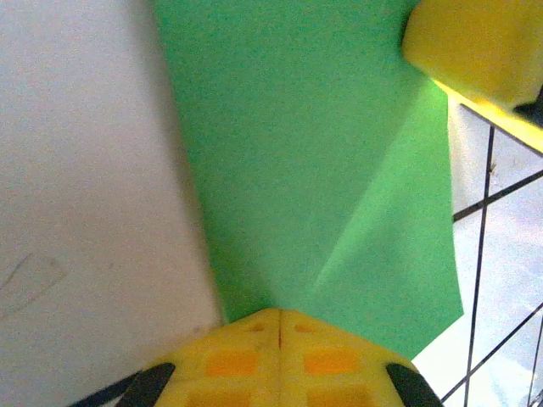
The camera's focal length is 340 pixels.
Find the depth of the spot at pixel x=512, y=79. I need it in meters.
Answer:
0.074
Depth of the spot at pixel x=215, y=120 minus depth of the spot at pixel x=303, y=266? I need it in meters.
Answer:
-0.024
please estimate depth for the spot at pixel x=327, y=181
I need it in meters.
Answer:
0.094
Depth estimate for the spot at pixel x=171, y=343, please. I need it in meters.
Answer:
0.078
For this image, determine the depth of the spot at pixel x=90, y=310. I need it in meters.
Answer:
0.066
